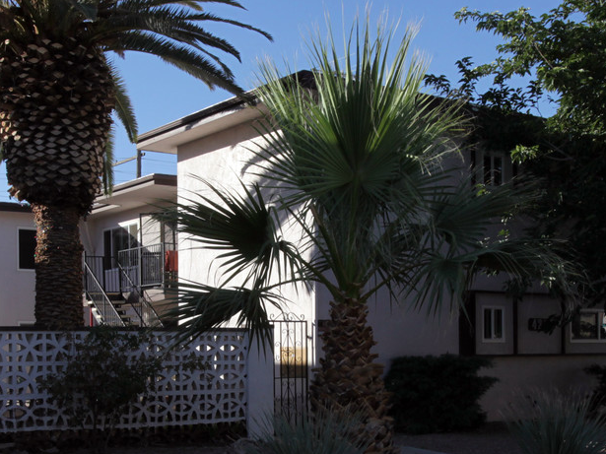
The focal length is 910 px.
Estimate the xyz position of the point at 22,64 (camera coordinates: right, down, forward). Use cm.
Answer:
(-387, -224, 1256)

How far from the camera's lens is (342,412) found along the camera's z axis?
327 inches

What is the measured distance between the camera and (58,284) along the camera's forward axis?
12.7 metres

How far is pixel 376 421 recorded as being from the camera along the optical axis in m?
8.47

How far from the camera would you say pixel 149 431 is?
12835mm

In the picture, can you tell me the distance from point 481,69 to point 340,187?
292 inches

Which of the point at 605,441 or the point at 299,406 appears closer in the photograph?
the point at 605,441

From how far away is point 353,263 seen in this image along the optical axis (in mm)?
8602

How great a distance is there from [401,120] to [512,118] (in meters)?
7.41

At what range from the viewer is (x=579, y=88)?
12522 mm

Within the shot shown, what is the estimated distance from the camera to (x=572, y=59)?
1252 centimetres

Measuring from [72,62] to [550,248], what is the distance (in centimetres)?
717

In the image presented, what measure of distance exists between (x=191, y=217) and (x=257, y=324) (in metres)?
1.20

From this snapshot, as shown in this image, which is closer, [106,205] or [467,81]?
[467,81]

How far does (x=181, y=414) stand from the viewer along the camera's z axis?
13.0 meters

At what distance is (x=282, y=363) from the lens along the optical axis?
15484 millimetres

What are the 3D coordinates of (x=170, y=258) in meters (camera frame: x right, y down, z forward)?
(-2.99, 0.71, 20.57)

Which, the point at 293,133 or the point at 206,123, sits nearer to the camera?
the point at 293,133

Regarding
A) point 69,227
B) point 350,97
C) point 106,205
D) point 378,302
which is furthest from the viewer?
point 106,205

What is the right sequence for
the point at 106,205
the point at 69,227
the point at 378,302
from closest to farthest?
the point at 69,227 < the point at 378,302 < the point at 106,205

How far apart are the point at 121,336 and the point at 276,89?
5061 millimetres

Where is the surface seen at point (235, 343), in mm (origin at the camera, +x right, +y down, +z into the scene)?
(-1010, 1754, 13675)

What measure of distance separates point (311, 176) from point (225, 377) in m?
6.22
